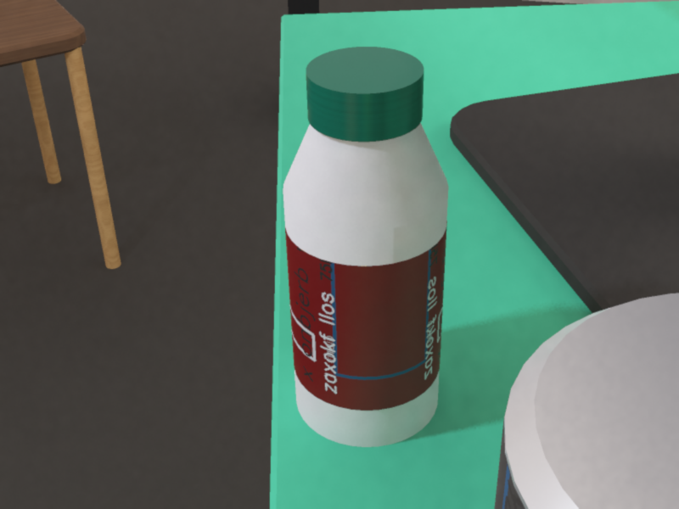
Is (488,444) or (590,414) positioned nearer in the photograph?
(590,414)

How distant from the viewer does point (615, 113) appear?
0.444m

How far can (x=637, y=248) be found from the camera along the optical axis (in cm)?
35.0

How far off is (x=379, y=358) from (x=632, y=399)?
0.129 metres

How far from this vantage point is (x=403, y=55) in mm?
245

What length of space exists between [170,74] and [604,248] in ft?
7.504

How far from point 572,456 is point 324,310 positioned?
0.437ft

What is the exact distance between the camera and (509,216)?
0.389 metres

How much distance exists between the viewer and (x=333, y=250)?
0.803 ft

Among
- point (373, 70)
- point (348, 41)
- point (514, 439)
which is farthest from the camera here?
point (348, 41)

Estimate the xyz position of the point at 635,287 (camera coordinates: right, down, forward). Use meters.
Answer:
(0.104, 0.011, 0.330)

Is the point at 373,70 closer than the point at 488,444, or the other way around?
the point at 373,70

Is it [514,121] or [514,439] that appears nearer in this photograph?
[514,439]

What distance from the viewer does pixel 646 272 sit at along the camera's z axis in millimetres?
337

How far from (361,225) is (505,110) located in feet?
0.755

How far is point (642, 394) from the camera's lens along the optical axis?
0.140 metres

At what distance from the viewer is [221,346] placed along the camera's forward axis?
1.571 m

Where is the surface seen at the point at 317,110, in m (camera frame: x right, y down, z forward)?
(-0.006, -0.036, 0.236)

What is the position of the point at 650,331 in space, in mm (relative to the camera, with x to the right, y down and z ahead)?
(50, 12, 152)

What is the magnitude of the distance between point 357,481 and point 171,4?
2883mm

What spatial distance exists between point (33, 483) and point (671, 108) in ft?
3.712

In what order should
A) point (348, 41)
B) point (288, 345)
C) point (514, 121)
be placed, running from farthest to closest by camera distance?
point (348, 41) → point (514, 121) → point (288, 345)

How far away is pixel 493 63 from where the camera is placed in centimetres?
52.1
